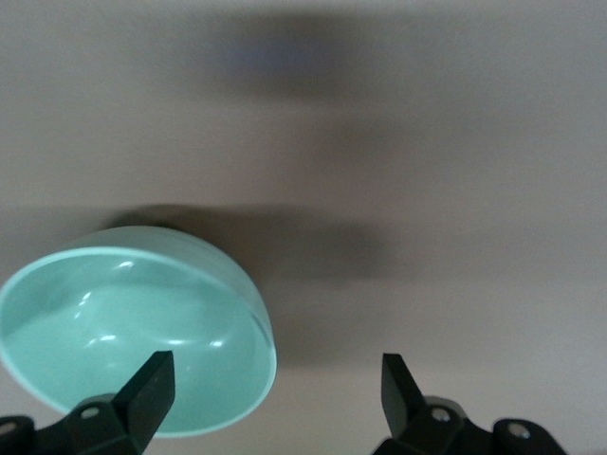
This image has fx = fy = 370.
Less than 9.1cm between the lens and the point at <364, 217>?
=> no
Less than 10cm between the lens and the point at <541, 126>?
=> no
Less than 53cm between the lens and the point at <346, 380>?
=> yes
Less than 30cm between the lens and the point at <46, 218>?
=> yes
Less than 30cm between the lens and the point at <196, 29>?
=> yes
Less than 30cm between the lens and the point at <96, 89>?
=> yes
